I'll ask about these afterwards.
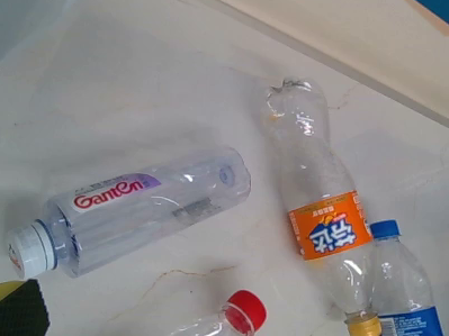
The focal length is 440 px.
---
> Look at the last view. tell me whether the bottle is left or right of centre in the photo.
left
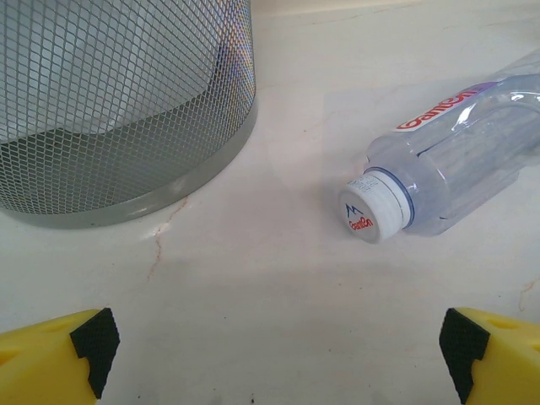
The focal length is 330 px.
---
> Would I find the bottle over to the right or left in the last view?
right
